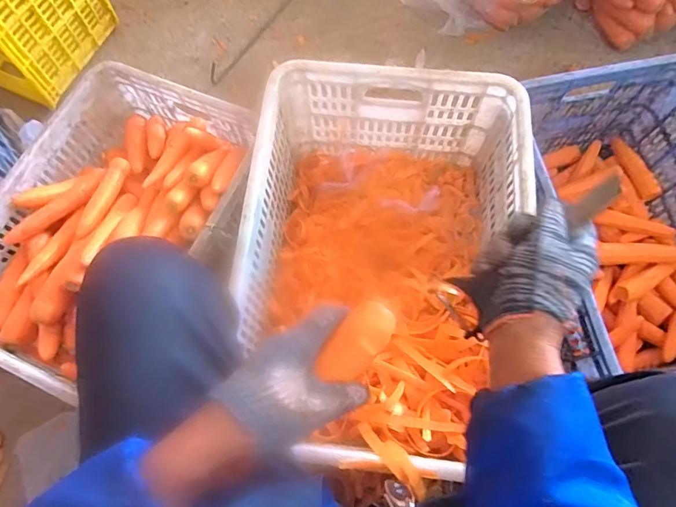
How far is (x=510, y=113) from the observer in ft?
2.529

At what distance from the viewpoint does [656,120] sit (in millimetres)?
930

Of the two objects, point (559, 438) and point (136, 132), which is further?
point (136, 132)

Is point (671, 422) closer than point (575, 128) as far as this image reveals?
Yes

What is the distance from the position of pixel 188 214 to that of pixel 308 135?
34.4cm

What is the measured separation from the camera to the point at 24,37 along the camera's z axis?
3.395 feet

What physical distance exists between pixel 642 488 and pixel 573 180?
75.3 centimetres

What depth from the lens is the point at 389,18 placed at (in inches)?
49.88

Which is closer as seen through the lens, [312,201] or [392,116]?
[392,116]

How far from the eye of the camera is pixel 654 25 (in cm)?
112.6

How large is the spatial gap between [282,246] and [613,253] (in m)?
0.641

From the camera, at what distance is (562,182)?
1.010m

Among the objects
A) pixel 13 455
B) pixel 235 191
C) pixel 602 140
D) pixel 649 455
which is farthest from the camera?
pixel 602 140

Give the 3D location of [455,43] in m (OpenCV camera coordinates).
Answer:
(0.309, -0.551, 1.202)

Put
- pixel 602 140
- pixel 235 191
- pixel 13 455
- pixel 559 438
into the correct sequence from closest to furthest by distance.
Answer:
pixel 559 438 → pixel 235 191 → pixel 13 455 → pixel 602 140

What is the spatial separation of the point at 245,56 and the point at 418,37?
46.8cm

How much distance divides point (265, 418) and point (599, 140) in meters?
0.994

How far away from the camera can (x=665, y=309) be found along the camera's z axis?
0.884m

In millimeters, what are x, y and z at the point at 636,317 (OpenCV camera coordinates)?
(549, 118, 843)

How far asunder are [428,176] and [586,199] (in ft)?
1.122

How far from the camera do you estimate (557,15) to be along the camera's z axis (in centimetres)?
126.1

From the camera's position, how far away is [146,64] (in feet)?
4.073

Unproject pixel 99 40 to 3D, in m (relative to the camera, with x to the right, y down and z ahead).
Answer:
(-0.635, -0.569, 1.224)
